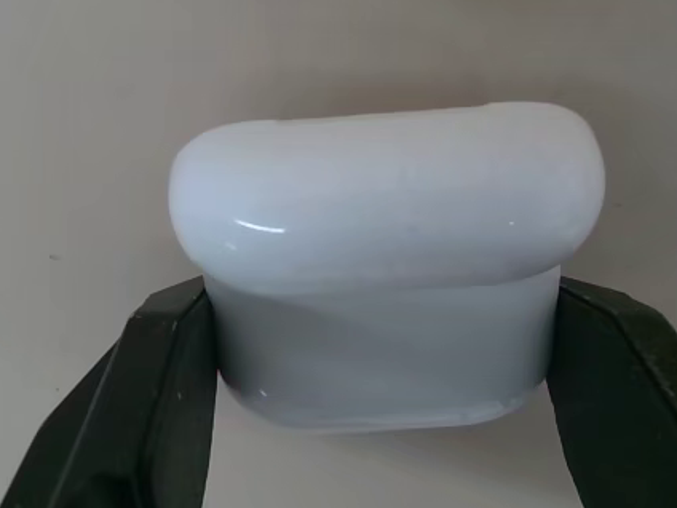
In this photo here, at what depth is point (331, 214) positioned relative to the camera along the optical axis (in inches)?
2.89

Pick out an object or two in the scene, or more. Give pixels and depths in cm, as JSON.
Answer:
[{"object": "white case", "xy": [384, 265], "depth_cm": 7.5}]

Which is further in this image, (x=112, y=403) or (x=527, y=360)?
(x=527, y=360)

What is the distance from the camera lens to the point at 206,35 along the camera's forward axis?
86 millimetres

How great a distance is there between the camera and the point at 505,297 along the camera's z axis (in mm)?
82

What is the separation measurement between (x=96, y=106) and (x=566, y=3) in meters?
0.066

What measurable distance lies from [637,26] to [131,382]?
0.259 ft

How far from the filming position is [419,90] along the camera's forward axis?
0.085m

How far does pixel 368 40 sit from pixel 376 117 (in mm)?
11

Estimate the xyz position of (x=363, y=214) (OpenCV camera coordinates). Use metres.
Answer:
(0.003, -0.005, 0.073)

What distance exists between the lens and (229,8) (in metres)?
0.085

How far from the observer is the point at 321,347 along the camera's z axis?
3.33 inches

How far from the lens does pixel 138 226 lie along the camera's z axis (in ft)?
0.296

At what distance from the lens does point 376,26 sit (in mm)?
84

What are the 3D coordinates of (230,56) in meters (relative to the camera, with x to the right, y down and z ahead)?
(-0.015, -0.027, 0.086)
